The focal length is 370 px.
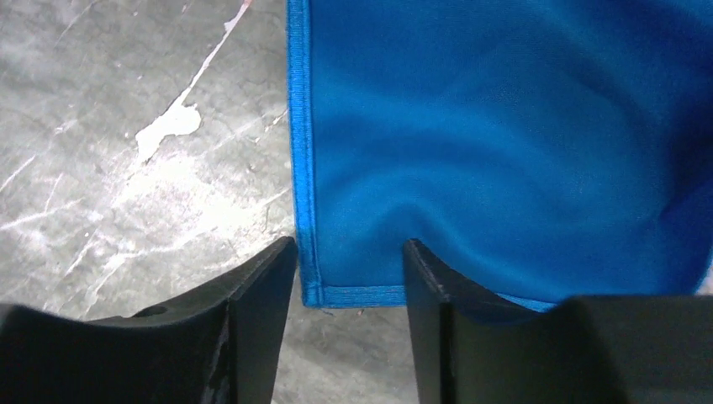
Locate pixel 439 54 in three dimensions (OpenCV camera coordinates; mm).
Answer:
(30, -57, 143)

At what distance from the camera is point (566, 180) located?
0.15 m

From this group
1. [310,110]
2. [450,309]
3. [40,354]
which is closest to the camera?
[40,354]

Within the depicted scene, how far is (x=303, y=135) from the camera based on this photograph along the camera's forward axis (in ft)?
0.47

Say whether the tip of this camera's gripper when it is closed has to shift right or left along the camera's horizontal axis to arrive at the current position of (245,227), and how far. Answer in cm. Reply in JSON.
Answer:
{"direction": "left", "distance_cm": 4.3}

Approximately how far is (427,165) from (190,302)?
0.10 m

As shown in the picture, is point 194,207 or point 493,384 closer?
point 493,384

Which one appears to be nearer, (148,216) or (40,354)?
(40,354)

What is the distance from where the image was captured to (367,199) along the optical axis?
0.15 m

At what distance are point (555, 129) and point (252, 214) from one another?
128mm

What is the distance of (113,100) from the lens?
0.482 feet

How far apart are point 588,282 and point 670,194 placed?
1.90 inches

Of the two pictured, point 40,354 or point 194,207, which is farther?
point 194,207

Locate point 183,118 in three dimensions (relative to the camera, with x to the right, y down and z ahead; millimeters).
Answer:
(-73, -33, 148)

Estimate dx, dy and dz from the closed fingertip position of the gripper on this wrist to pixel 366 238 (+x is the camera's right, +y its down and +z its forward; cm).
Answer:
(0.7, -0.3, 0.2)

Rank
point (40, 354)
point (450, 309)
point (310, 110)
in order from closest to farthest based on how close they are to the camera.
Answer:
1. point (40, 354)
2. point (450, 309)
3. point (310, 110)

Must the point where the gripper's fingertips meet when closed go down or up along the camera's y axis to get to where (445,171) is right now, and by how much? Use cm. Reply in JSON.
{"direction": "up", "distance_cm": 3.0}

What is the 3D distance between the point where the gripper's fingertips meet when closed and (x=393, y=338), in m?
0.05

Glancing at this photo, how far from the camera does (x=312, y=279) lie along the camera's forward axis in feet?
0.50

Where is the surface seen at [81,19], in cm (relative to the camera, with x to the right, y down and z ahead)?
(-11.2, -7.2, 14.3)

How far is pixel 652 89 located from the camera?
0.14 meters

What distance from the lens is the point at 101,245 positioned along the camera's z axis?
154mm

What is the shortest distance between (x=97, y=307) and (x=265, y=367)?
0.348 feet

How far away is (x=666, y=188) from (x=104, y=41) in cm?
23.4

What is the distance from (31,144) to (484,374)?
188mm

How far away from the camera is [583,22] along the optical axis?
0.14 meters

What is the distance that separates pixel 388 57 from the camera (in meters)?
0.14
